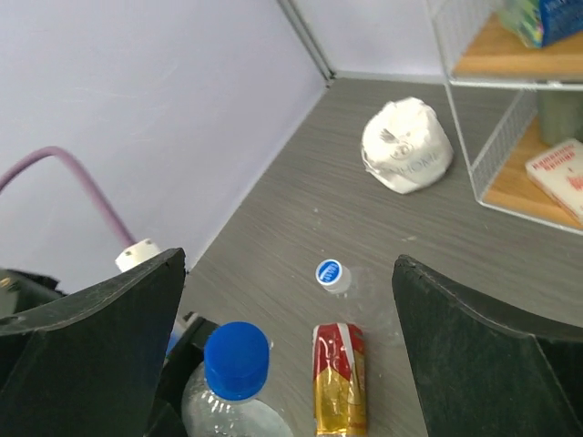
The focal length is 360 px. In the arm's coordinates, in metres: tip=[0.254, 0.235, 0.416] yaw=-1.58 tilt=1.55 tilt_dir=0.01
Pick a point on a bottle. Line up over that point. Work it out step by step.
Bottle: pixel (367, 302)
Going straight down, the gripper lands at: (468, 414)
Offset right in the picture ~ -0.104 m
Offset up in the picture ~ 0.165 m
Picture right, in the arm's axes = (cos(yaw), sin(yaw)) = (cos(-1.58), sin(-1.58)) = (-0.009, -1.000)
Picture up, in the arm's axes = (-sin(yaw), cos(yaw)) = (1.000, -0.009)
Move = offset right * picture right + offset up * picture up = -0.104 * (-0.009, -1.000) + 0.165 * (1.000, -0.009) = (0.166, 0.103) m
Goal = tip + move = (0.254, 0.235) + (0.166, 0.103) = (0.420, 0.338) m
Distance to move = sqrt(0.166**2 + 0.103**2) = 0.195 m
Already lined up (within 0.02 m)? 0.195 >= 0.02, so no
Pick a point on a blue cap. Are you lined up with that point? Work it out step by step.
Blue cap: pixel (238, 346)
Going straight down, the gripper lands at: (468, 414)
Offset right in the picture ~ -0.035 m
Offset up in the picture ~ -0.025 m (measured in the arm's xy plane; from this camera angle, the point appears above the landing spot)
Picture right, in the arm's axes = (cos(yaw), sin(yaw)) = (cos(-1.58), sin(-1.58)) = (-0.009, -1.000)
Picture up, in the arm's axes = (-sin(yaw), cos(yaw)) = (1.000, -0.009)
Move = offset right * picture right + offset up * picture up = -0.035 * (-0.009, -1.000) + (-0.025) * (1.000, -0.009) = (-0.025, 0.035) m
Goal = tip + move = (0.254, 0.235) + (-0.025, 0.035) = (0.229, 0.270) m
Distance to move = sqrt((-0.025)**2 + 0.035**2) = 0.043 m
Lined up (within 0.02 m)? 0.043 >= 0.02, so no
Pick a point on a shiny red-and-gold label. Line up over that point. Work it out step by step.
Shiny red-and-gold label: pixel (339, 341)
Going straight down, the gripper lands at: (468, 414)
Offset right in the picture ~ -0.130 m
Offset up in the picture ~ 0.090 m
Picture right, in the arm's axes = (cos(yaw), sin(yaw)) = (cos(-1.58), sin(-1.58)) = (-0.009, -1.000)
Picture up, in the arm's axes = (-sin(yaw), cos(yaw)) = (1.000, -0.009)
Move = offset right * picture right + offset up * picture up = -0.130 * (-0.009, -1.000) + 0.090 * (1.000, -0.009) = (0.091, 0.129) m
Goal = tip + move = (0.254, 0.235) + (0.091, 0.129) = (0.345, 0.364) m
Distance to move = sqrt(0.091**2 + 0.129**2) = 0.158 m
Already lined up (within 0.02 m)? 0.158 >= 0.02, so no
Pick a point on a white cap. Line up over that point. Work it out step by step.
White cap: pixel (332, 275)
Going straight down, the gripper lands at: (468, 414)
Offset right in the picture ~ -0.064 m
Offset up in the picture ~ 0.100 m
Picture right, in the arm's axes = (cos(yaw), sin(yaw)) = (cos(-1.58), sin(-1.58)) = (-0.009, -1.000)
Picture up, in the arm's axes = (-sin(yaw), cos(yaw)) = (1.000, -0.009)
Move = offset right * picture right + offset up * picture up = -0.064 * (-0.009, -1.000) + 0.100 * (1.000, -0.009) = (0.101, 0.063) m
Goal = tip + move = (0.254, 0.235) + (0.101, 0.063) = (0.355, 0.298) m
Distance to move = sqrt(0.101**2 + 0.063**2) = 0.119 m
Already lined up (within 0.02 m)? 0.119 >= 0.02, so no
